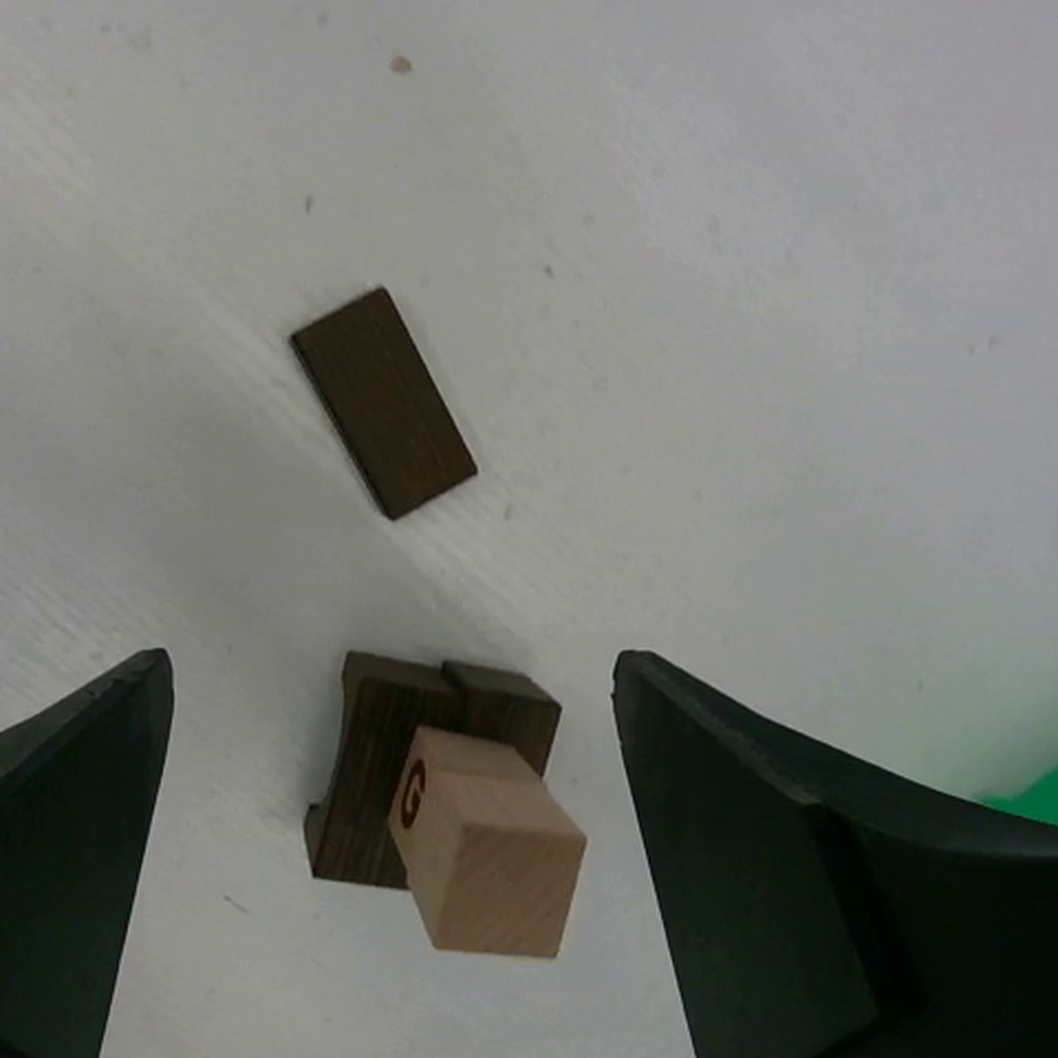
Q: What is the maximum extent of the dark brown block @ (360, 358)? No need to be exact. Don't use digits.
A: Six centimetres.
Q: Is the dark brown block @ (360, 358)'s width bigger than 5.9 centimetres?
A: No.
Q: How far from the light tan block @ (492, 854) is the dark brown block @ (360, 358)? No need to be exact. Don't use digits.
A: Thirteen centimetres.
